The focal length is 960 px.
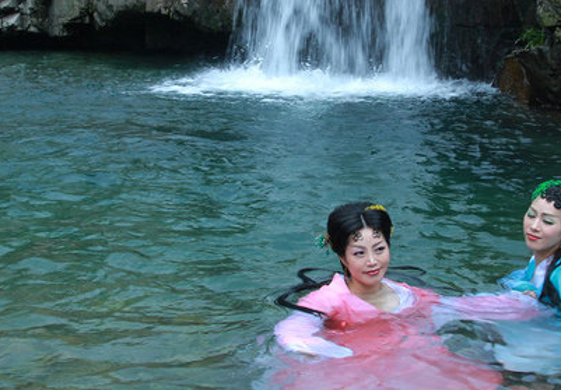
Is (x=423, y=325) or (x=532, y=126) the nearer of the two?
(x=423, y=325)

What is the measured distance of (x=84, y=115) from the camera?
11.3 metres

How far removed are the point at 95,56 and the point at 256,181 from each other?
10342 mm

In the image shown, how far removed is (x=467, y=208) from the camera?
742cm

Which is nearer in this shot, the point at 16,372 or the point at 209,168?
the point at 16,372

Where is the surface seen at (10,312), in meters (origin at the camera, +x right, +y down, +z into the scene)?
(-1.47, 0.63, 5.31)

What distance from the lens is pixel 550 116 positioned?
11.1 metres

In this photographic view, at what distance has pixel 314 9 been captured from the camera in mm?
15502

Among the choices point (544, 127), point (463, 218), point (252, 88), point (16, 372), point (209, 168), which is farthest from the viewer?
point (252, 88)

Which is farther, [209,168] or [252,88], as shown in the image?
[252,88]

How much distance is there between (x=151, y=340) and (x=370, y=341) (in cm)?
111

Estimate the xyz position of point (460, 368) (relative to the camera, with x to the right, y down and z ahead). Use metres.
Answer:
(0.81, 0.78, 4.46)

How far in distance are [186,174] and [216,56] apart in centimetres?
976

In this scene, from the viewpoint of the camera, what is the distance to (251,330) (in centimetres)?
509

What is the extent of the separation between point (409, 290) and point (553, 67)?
7.31 meters

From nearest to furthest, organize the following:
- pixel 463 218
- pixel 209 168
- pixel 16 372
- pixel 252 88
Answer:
pixel 16 372 < pixel 463 218 < pixel 209 168 < pixel 252 88

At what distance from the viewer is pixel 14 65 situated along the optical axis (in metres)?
16.1

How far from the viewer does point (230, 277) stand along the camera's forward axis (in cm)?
596

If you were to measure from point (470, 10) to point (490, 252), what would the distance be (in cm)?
826

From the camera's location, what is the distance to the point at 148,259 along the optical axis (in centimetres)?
630

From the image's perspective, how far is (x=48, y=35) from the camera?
18986 millimetres

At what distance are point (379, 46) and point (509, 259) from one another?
29.9 feet

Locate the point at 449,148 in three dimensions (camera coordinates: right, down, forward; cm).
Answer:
(166, -46, 944)
